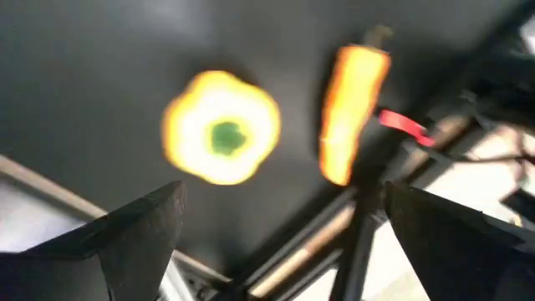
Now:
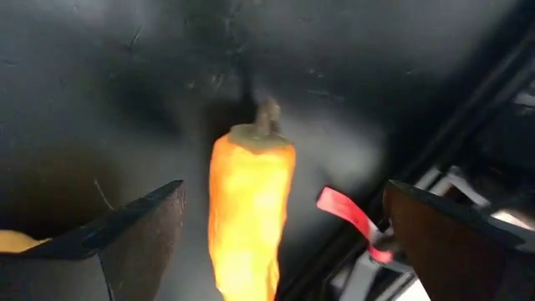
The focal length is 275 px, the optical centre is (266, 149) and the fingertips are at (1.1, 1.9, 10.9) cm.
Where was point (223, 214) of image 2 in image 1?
[343, 85]
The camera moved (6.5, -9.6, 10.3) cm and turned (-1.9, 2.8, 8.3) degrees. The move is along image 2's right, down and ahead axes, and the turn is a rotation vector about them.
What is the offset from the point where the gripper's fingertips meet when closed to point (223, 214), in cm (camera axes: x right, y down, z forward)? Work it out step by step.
Same point in image 1: (343, 85)
Lens distortion: small
With the camera's turn undone = (343, 85) rotated by (1.9, -2.8, -8.3) degrees = (319, 67)
Disparity in y = 67 - 214 = -147 px
Pixels from centre = 67 - 149 = -82 px
Depth = (focal length · move down - pixels from centre · move ahead) / disparity = (275 · (-9.6) - (-82) · 10.3) / (-147) = (-2640 - (-844.6)) / (-147) = -1795.4 / (-147) = 12.2 cm
Right of the camera = (x - centre x) · depth / focal length = (223 - 266) · 12.2 / 275 = -1.9 cm
Down from the camera = (y - centre y) · depth / focal length = (214 - 149) · 12.2 / 275 = 2.9 cm
From the fingertips = (right, down, depth) - fingertips = (-1.9, 2.9, 12.2) - (1.1, 1.9, 10.9) = (-3.0, 1.0, 1.3) cm
Would closing now pinch that exact spot? maybe
